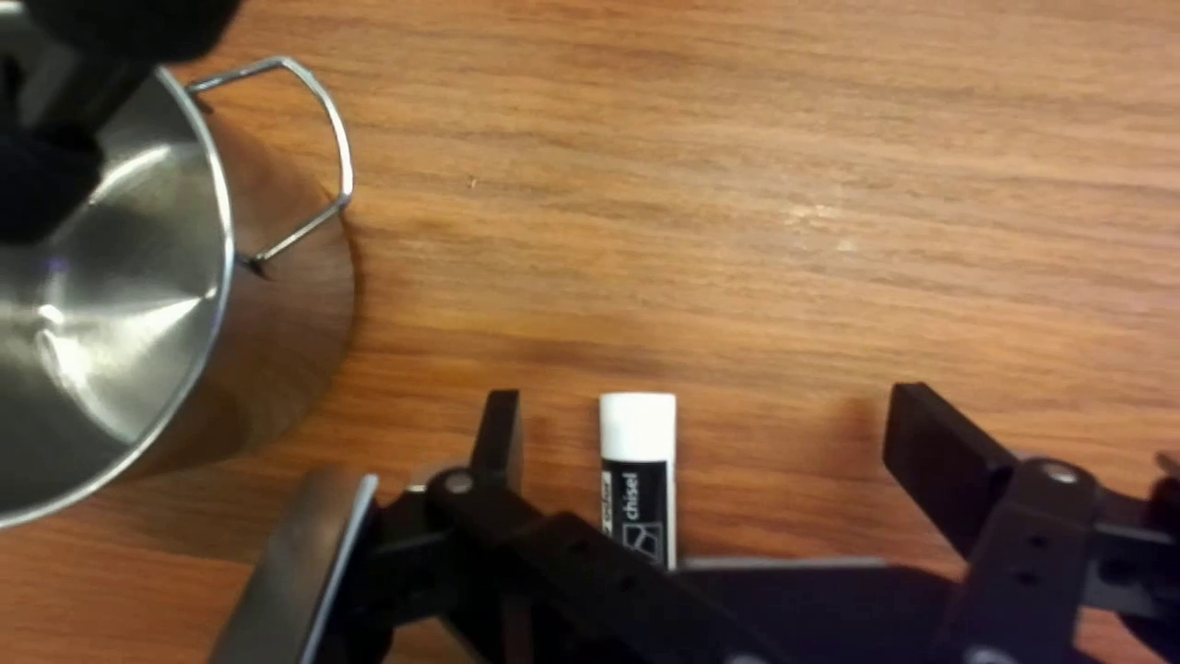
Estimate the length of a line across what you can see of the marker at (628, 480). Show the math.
Actual size ~ 1.9 cm
Edge pixels: (600, 480), (675, 480)
Size in the image = 675 - 600 = 75 px
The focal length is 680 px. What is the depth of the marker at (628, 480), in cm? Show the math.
Distance = focal length * actual size / size in the image = 680 * 1.9 / 75 = 17.2 cm
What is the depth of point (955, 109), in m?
0.18
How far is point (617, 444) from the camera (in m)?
0.17
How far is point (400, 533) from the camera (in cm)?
10.6
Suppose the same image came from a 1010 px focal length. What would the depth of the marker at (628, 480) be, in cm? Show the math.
Distance = focal length * actual size / size in the image = 1010 * 1.9 / 75 = 25.6 cm
